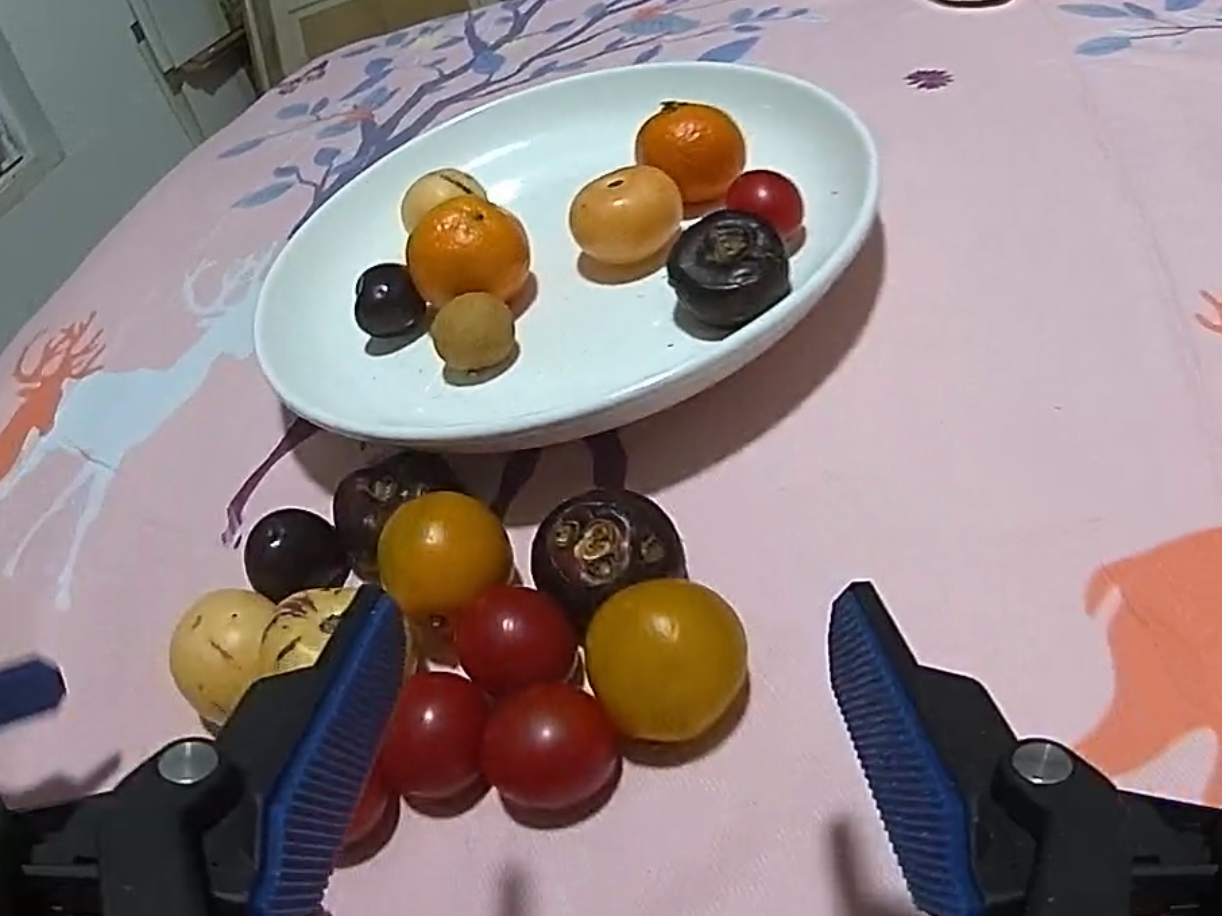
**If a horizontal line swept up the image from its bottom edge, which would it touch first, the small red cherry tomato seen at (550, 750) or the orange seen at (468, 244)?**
the small red cherry tomato

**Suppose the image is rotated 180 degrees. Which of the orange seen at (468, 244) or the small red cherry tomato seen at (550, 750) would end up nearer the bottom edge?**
the orange

